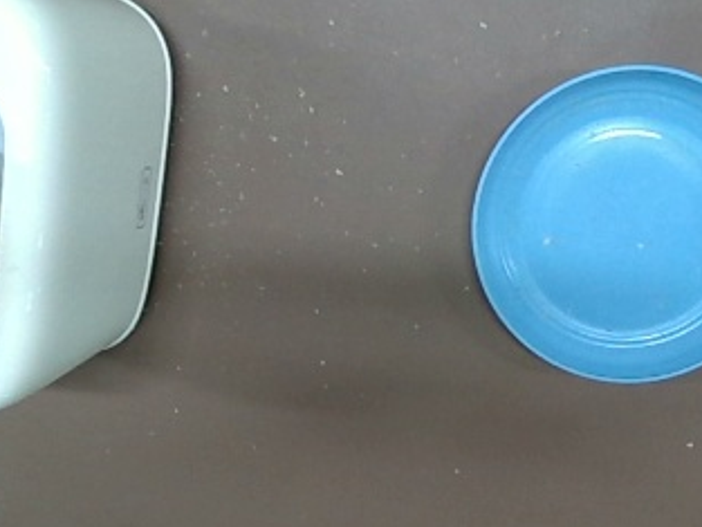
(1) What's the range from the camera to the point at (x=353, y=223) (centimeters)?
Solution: 57.1 centimeters
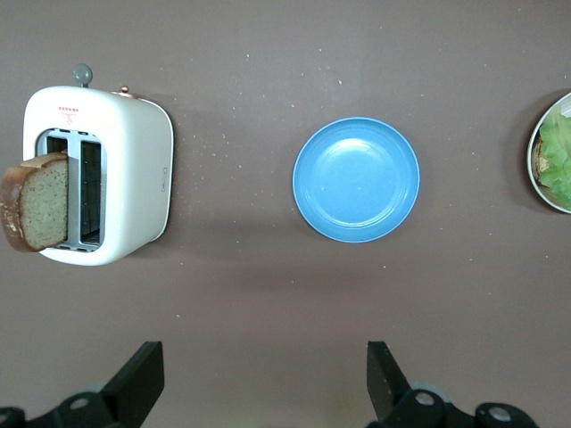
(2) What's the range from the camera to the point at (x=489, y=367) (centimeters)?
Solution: 62.7 centimeters
